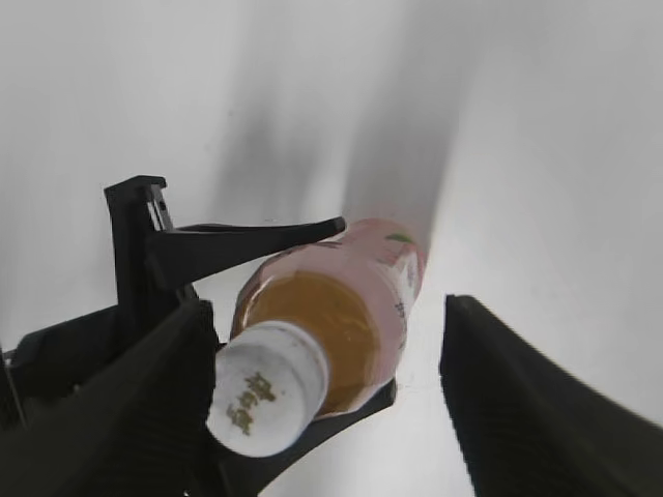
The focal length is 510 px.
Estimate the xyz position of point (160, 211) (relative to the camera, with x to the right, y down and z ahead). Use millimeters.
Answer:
(-74, -8, 217)

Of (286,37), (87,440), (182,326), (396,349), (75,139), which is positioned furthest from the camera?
(75,139)

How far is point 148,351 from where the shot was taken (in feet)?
0.302

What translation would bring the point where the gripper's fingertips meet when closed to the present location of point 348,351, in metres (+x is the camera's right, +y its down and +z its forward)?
(0.006, 0.012, 0.034)

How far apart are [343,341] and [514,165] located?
19.6cm

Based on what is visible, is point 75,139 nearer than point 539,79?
No

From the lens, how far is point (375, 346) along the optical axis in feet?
0.536

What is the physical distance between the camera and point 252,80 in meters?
0.342

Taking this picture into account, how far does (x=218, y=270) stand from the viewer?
20.1 centimetres

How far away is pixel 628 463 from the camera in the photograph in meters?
0.060

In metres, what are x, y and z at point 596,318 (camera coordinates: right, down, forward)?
(0.156, 0.053, 0.304)

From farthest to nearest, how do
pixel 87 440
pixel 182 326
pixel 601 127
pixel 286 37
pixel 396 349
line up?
pixel 286 37
pixel 601 127
pixel 396 349
pixel 182 326
pixel 87 440

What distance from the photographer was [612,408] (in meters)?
0.075

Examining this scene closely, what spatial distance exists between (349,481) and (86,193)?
11.39 inches

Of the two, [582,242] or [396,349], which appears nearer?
[396,349]

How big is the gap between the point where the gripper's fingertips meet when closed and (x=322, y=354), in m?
0.024

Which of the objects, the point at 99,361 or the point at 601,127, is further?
the point at 601,127

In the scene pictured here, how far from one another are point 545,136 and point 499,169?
0.031 m

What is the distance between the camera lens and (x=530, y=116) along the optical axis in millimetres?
298

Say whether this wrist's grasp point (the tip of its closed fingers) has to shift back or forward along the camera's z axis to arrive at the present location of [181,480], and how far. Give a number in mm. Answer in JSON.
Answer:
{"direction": "back", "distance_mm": 21}

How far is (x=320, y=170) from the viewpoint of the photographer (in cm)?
33.8

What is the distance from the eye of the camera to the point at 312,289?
0.164 meters

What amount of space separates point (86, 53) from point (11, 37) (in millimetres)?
68

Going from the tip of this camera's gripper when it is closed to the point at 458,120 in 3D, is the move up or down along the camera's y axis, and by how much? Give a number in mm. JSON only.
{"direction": "up", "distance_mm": 92}

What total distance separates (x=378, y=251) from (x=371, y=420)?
0.600 ft

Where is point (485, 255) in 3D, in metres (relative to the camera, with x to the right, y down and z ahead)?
(0.094, 0.016, 0.317)
